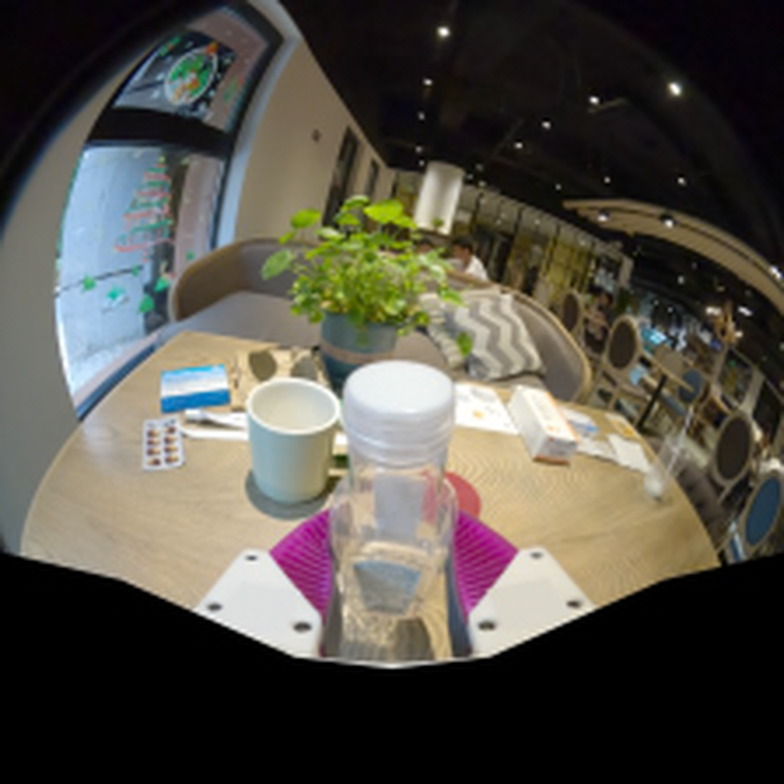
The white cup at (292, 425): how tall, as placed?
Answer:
0.096 metres
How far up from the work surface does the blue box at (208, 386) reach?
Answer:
0.028 metres
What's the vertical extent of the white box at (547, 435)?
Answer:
0.051 metres
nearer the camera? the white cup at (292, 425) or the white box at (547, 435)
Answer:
the white cup
